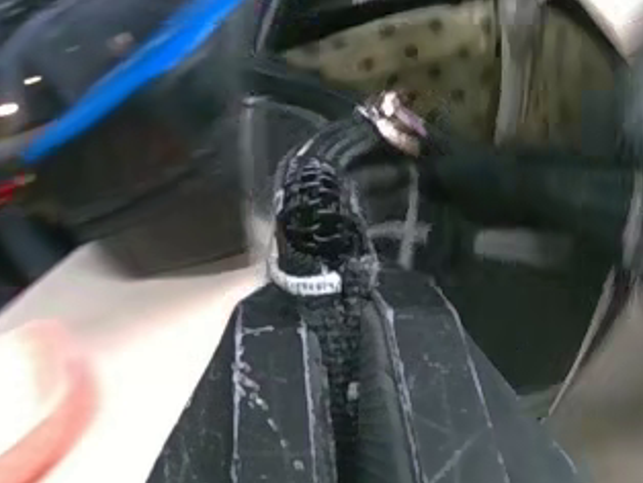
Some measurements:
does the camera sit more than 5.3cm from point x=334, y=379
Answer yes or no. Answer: yes
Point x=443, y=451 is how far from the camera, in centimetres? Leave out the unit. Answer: 6.4
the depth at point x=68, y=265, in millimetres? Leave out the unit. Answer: 698
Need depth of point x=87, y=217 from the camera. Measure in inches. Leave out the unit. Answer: 19.4
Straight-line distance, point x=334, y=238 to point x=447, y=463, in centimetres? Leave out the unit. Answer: 3.2
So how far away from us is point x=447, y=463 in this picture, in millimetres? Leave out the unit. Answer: 63
